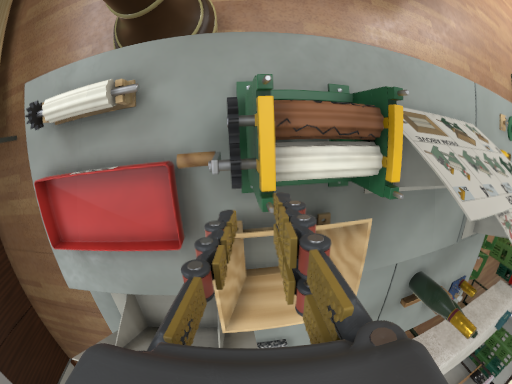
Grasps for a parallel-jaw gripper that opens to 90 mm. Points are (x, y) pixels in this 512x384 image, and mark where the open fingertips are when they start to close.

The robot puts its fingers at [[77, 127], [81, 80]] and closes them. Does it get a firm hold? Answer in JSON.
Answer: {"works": true}

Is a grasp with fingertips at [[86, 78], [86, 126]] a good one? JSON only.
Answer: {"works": true}

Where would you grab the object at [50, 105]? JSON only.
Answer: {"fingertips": [[84, 84], [86, 119]]}

